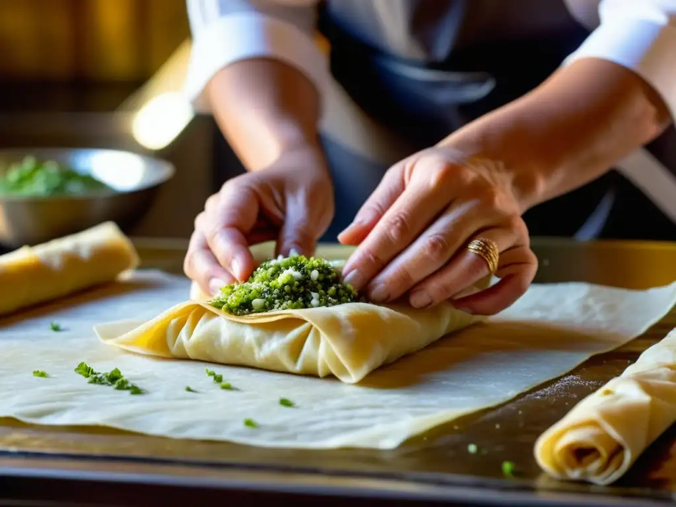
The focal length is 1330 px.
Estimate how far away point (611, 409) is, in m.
0.493
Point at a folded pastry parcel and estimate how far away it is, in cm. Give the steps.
Position in the image: (289, 336)
Edges: (100, 336), (476, 319)
Span in pixels = √((476 − 100)² + (336 − 319)²) = 376 px
Physical span ≈ 16.5 cm
Distance = focal length × physical span / span in pixels = 1330 × 16.5 / 376 = 58.4 cm
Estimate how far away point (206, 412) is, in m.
0.527
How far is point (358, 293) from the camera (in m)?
0.611
